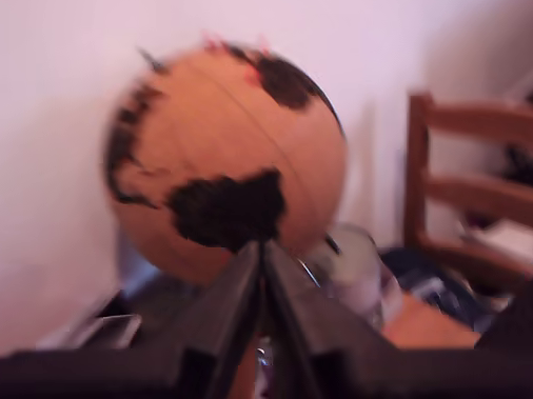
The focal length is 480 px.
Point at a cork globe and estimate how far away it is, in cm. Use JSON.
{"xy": [224, 151], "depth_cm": 37.7}
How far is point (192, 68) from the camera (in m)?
0.407
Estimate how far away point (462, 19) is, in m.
0.942
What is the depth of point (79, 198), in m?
0.559
